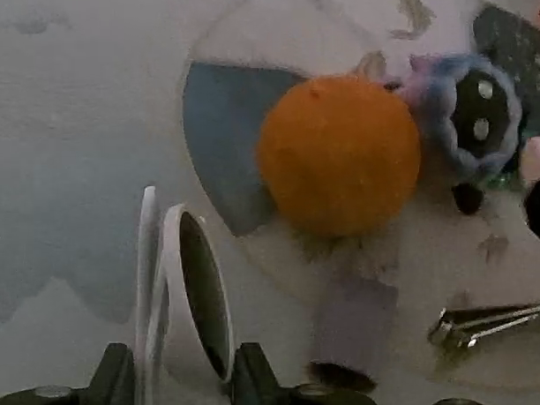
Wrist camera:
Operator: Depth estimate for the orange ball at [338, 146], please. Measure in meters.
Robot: Around 0.193 meters.
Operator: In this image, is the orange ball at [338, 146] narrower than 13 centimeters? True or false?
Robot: True.
